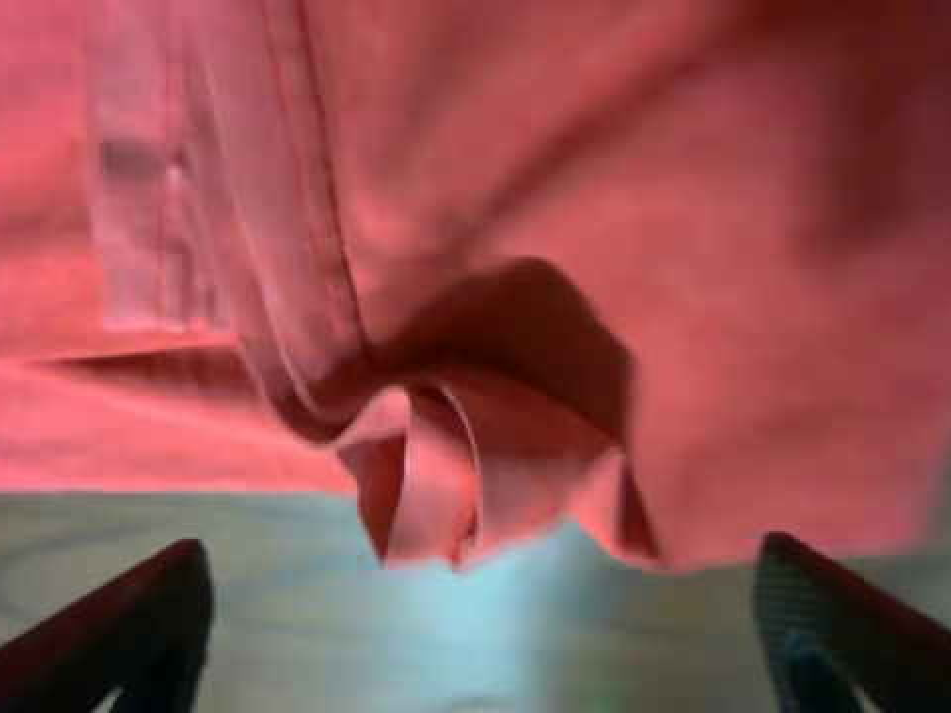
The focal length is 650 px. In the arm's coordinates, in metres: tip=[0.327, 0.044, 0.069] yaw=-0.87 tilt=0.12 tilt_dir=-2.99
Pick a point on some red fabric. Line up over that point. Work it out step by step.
Red fabric: at (504, 264)
Spot straight below the gripper: (492, 416)
Gap right in the image ~ 0.001 m
Gap up in the image ~ 0.021 m
Image right, in the arm's axes = (cos(yaw), sin(yaw)) = (cos(-0.87), sin(-0.87)) = (0.645, -0.764)
Image up, in the arm's axes = (-sin(yaw), cos(yaw)) = (0.764, 0.645)
Move = gap right * image right + gap up * image up = 0.001 * (0.645, -0.764) + 0.021 * (0.764, 0.645) = (0.017, 0.013) m
Goal = tip + move = (0.327, 0.044) + (0.017, 0.013) = (0.344, 0.057) m
Distance to move = sqrt(0.017**2 + 0.013**2) = 0.021 m
Lined up to begin with (within 0.02 m)? 0.021 >= 0.02, so no
